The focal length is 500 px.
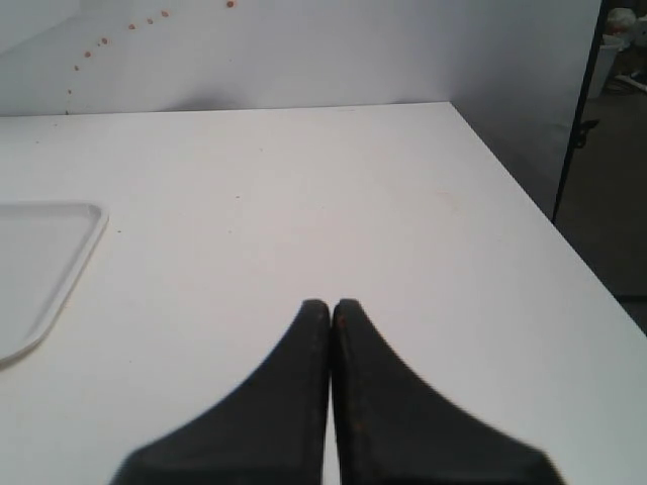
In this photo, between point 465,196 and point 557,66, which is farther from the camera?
point 557,66

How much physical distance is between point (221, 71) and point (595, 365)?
57.6cm

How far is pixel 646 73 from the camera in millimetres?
2710

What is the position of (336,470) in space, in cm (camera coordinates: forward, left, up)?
(26.1, -0.7, -12.9)

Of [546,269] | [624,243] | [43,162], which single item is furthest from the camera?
[624,243]

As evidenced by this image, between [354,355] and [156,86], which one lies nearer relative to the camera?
[354,355]

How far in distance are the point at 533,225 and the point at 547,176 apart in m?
0.40

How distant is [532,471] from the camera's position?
0.168 ft

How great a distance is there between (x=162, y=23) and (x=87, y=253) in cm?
36.1

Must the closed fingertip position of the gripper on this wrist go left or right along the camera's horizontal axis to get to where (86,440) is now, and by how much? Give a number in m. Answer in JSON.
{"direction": "left", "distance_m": 0.133}

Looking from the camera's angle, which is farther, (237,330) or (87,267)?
(87,267)

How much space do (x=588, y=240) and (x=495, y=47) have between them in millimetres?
1168

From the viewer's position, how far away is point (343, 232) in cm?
45.4

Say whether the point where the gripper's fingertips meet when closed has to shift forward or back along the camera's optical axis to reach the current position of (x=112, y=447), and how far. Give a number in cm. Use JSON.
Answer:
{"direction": "forward", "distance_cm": 15.6}

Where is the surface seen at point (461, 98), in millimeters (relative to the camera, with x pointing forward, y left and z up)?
(733, -203, 183)

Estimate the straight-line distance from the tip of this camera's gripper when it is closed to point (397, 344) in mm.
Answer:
230

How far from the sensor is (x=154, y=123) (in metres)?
0.68

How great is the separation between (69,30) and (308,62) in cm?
31.0

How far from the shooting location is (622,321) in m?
0.36

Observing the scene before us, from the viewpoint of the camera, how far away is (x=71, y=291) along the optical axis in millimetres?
388

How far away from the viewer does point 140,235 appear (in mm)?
452

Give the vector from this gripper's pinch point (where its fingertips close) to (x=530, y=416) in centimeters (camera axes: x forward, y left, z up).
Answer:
(17.1, -11.9, -7.8)

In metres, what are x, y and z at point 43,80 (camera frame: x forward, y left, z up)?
(0.681, 0.377, 0.194)

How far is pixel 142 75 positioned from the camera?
0.69 meters

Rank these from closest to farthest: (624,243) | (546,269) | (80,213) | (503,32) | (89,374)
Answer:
(89,374)
(546,269)
(80,213)
(503,32)
(624,243)

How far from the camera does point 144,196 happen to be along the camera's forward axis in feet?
1.68

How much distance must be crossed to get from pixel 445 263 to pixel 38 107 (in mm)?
607
